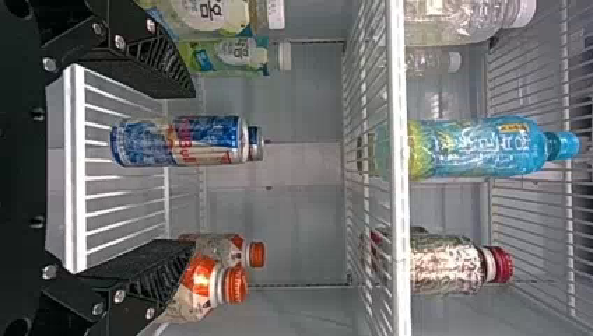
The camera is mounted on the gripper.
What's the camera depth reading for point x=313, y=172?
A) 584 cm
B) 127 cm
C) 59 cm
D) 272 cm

C

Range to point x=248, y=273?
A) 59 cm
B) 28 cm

A

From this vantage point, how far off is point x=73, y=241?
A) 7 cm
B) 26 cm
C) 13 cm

B

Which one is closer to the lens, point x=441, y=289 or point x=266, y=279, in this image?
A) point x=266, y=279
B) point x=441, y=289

B

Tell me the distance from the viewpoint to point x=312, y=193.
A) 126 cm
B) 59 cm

B

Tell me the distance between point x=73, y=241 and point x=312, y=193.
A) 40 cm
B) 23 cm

A

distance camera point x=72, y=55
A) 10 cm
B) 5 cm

A

